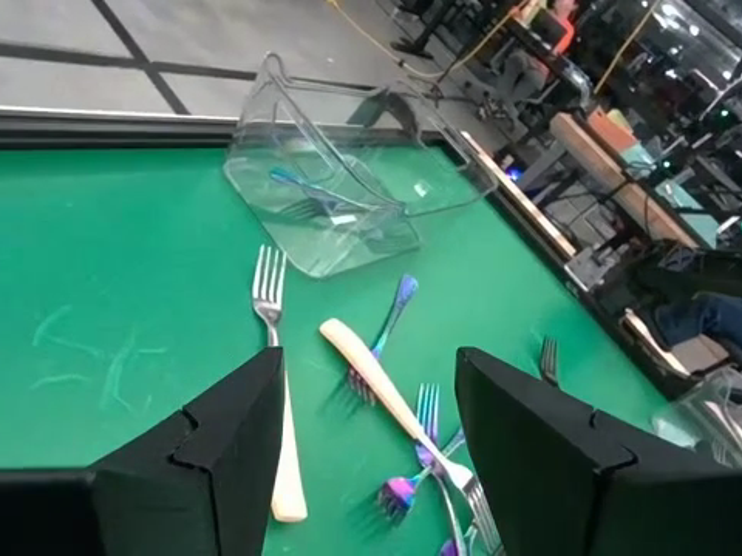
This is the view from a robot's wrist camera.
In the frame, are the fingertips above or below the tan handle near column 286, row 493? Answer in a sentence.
In the frame, the fingertips are above the tan handle near column 286, row 493.

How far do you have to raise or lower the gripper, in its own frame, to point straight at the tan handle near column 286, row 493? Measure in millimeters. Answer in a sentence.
The gripper should go 151 millimeters down.

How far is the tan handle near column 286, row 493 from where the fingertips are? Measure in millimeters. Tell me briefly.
199 millimeters, roughly.

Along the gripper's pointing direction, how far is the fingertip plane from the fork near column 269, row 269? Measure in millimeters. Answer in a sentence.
I'd say 285 millimeters.

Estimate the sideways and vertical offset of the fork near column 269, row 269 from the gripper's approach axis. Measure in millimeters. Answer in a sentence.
Move 56 millimeters to the left and 72 millimeters down.

